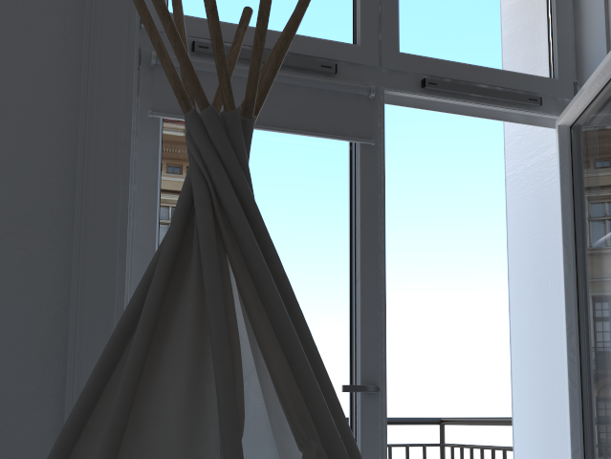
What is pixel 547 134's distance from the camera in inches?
101

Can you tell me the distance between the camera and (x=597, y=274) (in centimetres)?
208

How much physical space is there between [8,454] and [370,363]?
85 centimetres

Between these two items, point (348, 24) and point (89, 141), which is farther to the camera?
point (348, 24)

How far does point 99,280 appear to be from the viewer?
174 cm

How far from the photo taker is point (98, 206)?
177 centimetres

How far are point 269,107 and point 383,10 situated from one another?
17.5 inches

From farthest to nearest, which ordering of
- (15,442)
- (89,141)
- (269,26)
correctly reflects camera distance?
(269,26)
(89,141)
(15,442)

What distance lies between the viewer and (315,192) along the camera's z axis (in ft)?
6.95

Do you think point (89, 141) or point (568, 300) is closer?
point (89, 141)

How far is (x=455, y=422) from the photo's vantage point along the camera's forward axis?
4.19m

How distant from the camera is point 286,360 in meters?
1.07

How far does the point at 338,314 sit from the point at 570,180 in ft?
2.53

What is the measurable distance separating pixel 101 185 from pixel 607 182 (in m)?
1.17

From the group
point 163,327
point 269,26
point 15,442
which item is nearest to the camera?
point 163,327

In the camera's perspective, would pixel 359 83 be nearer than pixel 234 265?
No

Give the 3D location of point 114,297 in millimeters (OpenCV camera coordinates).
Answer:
(-388, 140, 1738)

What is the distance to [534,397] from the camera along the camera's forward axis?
8.21 ft

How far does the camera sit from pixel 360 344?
2.06 meters

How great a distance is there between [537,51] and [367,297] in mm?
917

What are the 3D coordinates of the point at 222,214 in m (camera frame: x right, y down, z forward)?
(-0.11, -0.02, 1.16)

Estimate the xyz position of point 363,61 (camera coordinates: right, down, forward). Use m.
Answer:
(0.15, -0.43, 2.22)

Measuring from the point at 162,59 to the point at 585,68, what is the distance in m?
1.56
